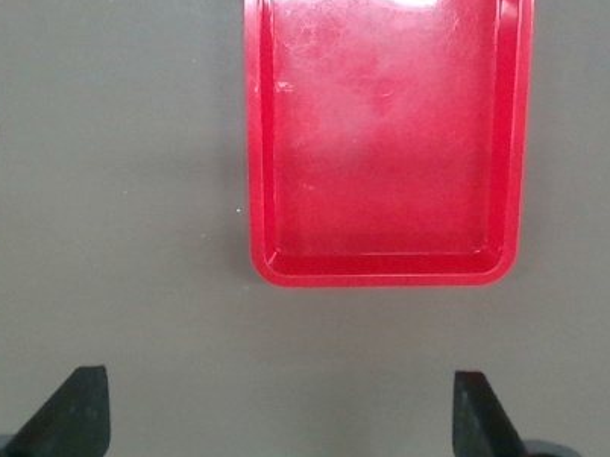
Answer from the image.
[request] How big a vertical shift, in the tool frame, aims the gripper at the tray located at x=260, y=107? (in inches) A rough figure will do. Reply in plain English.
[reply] A correction of 3 inches up.
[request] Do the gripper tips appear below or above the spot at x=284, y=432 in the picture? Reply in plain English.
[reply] The gripper tips appear above the spot at x=284, y=432 in the picture.
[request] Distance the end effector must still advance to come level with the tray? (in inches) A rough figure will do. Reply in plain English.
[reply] 16 inches from the fingertips.
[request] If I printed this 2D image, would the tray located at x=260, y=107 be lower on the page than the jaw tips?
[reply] No.
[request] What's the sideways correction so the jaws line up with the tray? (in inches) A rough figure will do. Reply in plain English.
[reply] Should be 2 inches left.
